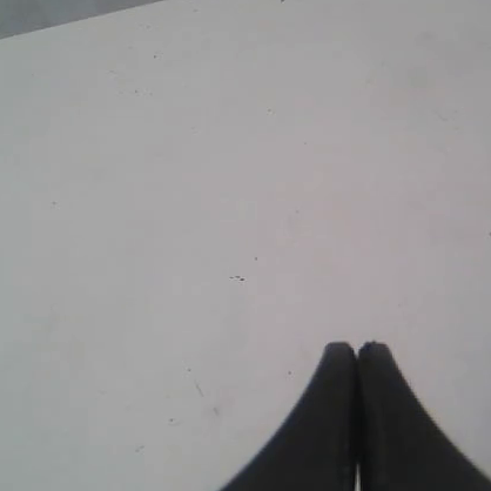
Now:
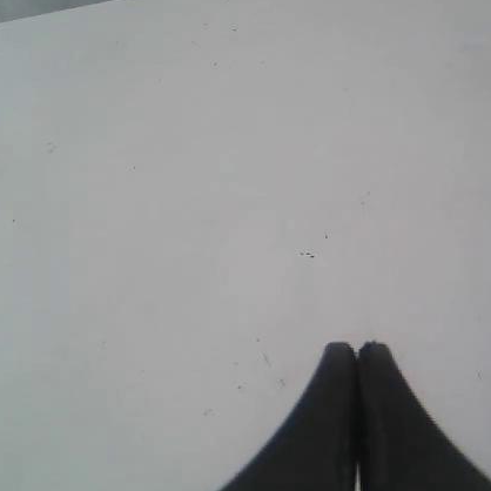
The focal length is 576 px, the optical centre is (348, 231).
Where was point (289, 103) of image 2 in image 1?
[214, 127]
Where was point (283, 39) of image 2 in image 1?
[205, 63]
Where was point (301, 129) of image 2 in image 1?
[226, 152]
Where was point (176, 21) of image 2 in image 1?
[95, 51]
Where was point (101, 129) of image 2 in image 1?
[18, 166]
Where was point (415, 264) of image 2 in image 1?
[344, 279]
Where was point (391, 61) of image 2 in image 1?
[314, 80]
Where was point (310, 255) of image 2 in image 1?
[240, 279]
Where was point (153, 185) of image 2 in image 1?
[75, 219]
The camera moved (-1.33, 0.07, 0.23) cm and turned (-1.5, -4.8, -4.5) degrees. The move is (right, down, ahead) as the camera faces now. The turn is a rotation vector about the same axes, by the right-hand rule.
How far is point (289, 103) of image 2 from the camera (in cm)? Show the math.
In image 1: (214, 127)
Lens distortion: small
With the camera's turn undone = (214, 127) rotated by (1.5, 4.8, 4.5) degrees = (272, 105)
Shift in x = 272 - 289 = -17 px
Pixels from centre = 272 - 348 = -76 px
Depth = (focal length × move right - pixels from centre × move ahead) / shift = (576 × (-1.33) - (-76) × 0.23) / (-17) = (-766.08 - (-17.48)) / (-17) = -748.6 / (-17) = 44.0 cm
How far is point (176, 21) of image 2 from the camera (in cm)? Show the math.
In image 1: (95, 51)
Lens distortion: small
With the camera's turn undone = (95, 51) rotated by (1.5, 4.8, 4.5) degrees = (164, 23)
Shift in x = 164 - 176 = -12 px
Pixels from centre = 164 - 348 = -184 px
Depth = (focal length × move right - pixels from centre × move ahead) / shift = (576 × (-1.33) - (-184) × 0.23) / (-12) = (-766.08 - (-42.32)) / (-12) = -723.76 / (-12) = 60.3 cm
